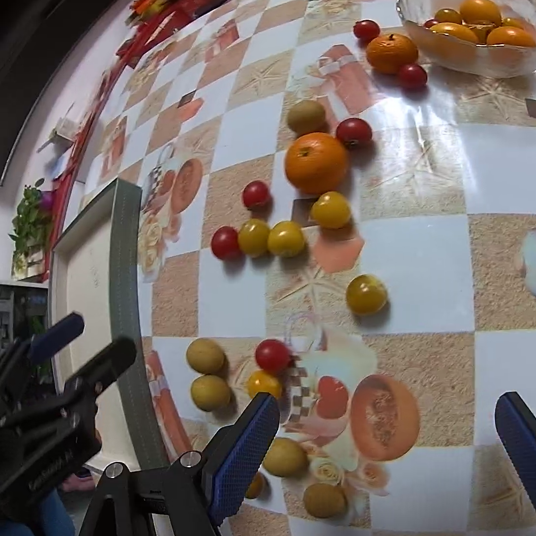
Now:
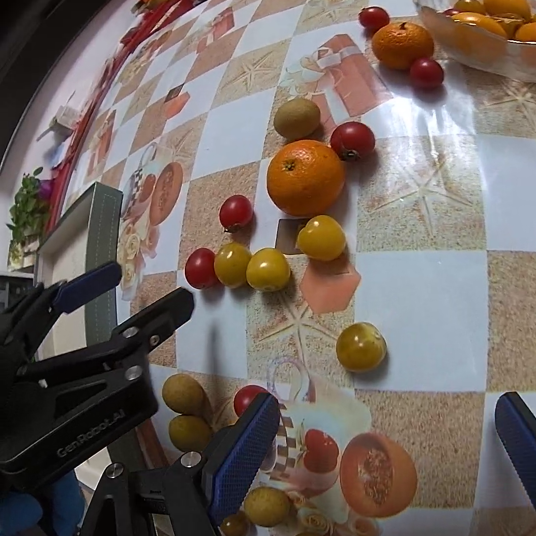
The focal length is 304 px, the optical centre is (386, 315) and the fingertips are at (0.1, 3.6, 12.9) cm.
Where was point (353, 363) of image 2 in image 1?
[360, 307]
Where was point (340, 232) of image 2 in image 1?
[346, 205]
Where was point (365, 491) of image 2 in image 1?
[373, 434]
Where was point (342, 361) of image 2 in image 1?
[350, 307]
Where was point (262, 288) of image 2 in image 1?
[281, 253]
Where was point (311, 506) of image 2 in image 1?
[323, 455]
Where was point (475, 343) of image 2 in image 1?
[463, 291]
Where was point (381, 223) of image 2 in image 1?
[379, 197]
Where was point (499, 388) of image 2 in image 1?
[486, 327]
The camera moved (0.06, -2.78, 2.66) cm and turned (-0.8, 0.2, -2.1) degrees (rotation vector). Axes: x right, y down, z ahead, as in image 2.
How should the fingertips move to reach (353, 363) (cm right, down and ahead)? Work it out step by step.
Match in image 1: (360, 307)
Lens distortion: small
With the camera's turn undone = (360, 307) rotated by (0.8, -0.2, 2.1) degrees = (359, 302)
Disparity in y = 302 - 363 = -61 px
Pixels from centre = 302 - 315 = -13 px
Depth = (focal length * move down - pixels from centre * move ahead) / disparity = (304 * (-2.78) - (-13) * 2.66) / (-61) = (-845.12 - (-34.58)) / (-61) = -810.54 / (-61) = 13.3 cm
Right of the camera = (x - centre x) * depth / focal length = (353 - 386) * 13.3 / 304 = -1.4 cm
Down from the camera = (y - centre y) * depth / focal length = (363 - 315) * 13.3 / 304 = 2.1 cm
Offset = (right, down, depth) - fingertips = (-1.4, 2.1, 13.3) - (0.1, 3.6, 12.9) = (-1.5, -1.5, 0.4) cm
Between the fingers? maybe
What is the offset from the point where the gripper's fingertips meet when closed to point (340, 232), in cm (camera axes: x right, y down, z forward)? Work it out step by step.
Match in image 1: (346, 205)
Lens distortion: too large to triangulate
Depth by eye ~ 13.5 cm
Right of the camera = (x - centre x) * depth / focal length = (340 - 386) * 13.5 / 304 = -2.0 cm
Down from the camera = (y - centre y) * depth / focal length = (232 - 315) * 13.5 / 304 = -3.7 cm
Offset = (right, down, depth) - fingertips = (-2.0, -3.7, 13.5) - (0.1, 3.6, 12.9) = (-2.1, -7.3, 0.6) cm
Between the fingers? no
